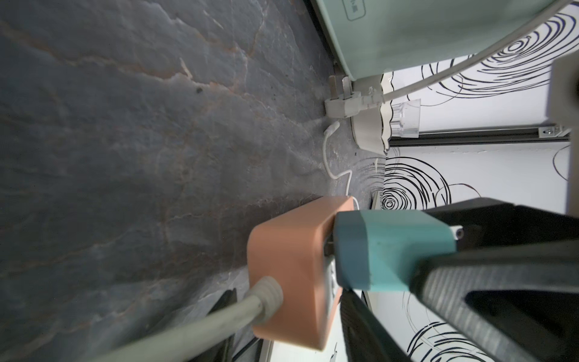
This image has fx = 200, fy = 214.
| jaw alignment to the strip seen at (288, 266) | 0.0 centimeters to the right, 2.1 centimeters up |
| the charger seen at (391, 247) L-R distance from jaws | 4.1 centimeters to the right |
